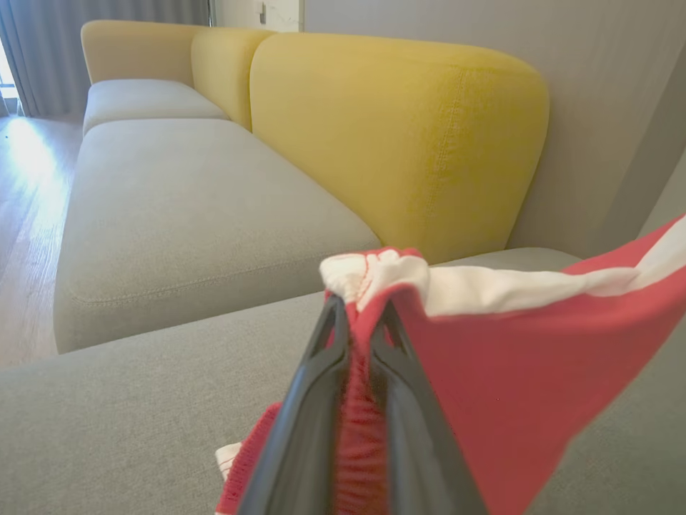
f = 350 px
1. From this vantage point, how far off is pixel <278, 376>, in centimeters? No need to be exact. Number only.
34
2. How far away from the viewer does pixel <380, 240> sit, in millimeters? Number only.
778
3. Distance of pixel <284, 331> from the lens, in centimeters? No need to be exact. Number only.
40
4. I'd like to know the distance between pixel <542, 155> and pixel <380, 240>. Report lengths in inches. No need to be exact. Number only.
16
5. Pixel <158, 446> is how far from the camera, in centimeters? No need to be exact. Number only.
27
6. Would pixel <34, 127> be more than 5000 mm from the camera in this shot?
No
